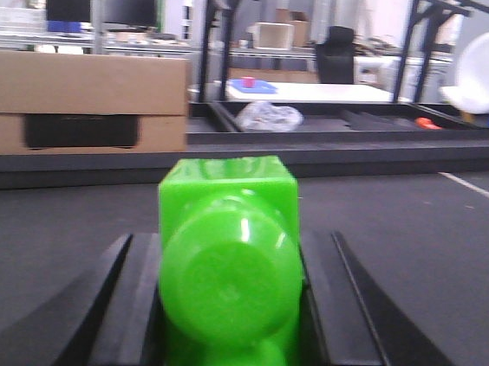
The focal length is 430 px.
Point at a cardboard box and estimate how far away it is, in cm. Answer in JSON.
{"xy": [74, 102], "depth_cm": 90.0}
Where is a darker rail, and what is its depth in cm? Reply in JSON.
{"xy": [347, 157], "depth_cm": 107.7}
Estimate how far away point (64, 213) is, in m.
0.823
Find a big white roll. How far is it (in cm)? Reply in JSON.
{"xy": [485, 72], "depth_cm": 173.6}
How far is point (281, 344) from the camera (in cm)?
8.8
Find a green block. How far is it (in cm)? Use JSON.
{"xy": [227, 272], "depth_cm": 8.0}
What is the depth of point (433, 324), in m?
0.595
